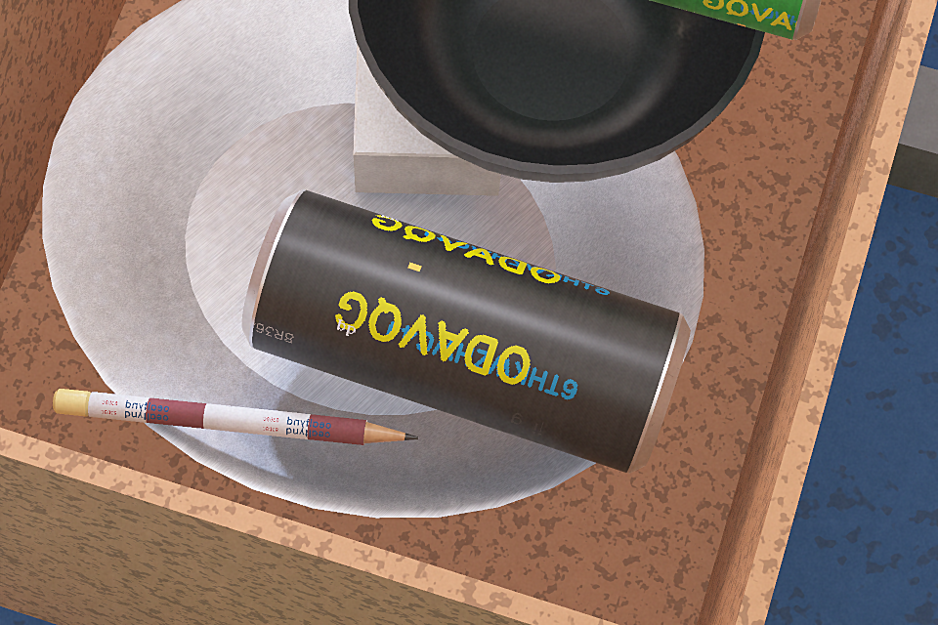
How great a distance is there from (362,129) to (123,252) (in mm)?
90

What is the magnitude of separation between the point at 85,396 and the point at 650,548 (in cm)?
22.6

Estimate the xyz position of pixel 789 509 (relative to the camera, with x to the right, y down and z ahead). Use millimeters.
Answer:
(84, 52, 574)

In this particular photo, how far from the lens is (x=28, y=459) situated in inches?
22.64

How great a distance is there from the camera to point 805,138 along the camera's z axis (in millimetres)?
855

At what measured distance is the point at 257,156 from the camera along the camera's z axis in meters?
0.766

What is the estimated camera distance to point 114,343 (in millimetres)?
698

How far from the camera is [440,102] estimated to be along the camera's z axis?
72.3 centimetres

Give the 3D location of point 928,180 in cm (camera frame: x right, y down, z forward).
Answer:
(17.7, -5.1, 83.9)

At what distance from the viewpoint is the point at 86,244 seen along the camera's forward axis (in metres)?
0.718

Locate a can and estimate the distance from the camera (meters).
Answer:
(464, 330), 0.664 meters

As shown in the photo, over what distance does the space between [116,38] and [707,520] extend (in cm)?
30.1

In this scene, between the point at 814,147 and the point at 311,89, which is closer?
the point at 311,89

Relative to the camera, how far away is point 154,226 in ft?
2.425

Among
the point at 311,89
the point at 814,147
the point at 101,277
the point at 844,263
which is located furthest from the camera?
the point at 814,147

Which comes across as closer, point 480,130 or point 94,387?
point 480,130

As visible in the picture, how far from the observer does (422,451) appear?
2.321 ft

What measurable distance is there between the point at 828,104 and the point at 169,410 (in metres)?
0.320
